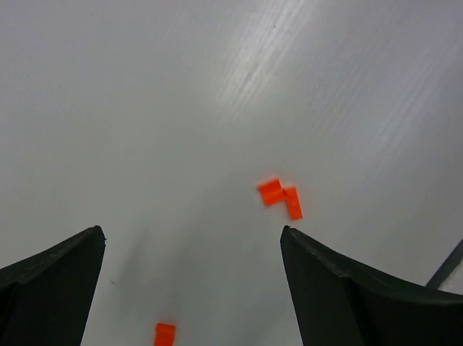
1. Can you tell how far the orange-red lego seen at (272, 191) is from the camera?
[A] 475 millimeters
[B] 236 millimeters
B
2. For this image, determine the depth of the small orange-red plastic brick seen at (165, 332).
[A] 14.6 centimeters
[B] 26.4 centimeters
B
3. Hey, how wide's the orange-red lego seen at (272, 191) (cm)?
1.7 centimeters
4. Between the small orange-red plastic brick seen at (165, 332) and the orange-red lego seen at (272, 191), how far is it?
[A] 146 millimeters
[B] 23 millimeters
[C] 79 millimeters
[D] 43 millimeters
A
